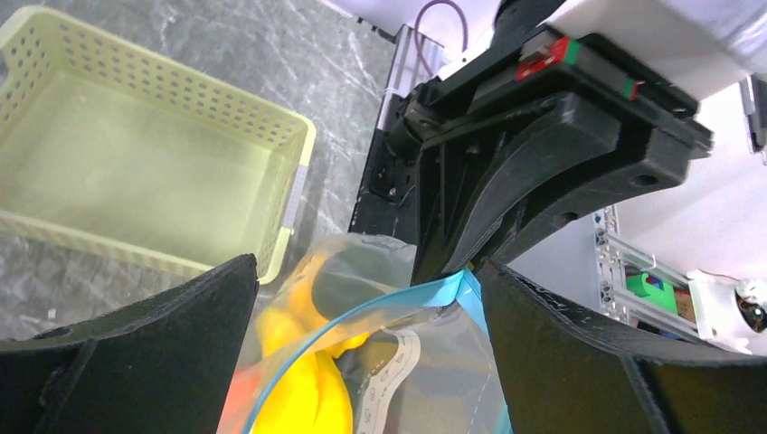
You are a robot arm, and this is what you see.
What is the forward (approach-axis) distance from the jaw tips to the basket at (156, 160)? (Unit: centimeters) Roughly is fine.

approx. 25 centimeters

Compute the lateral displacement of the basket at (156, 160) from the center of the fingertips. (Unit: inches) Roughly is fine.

10 inches to the left

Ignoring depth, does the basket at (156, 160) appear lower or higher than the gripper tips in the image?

higher

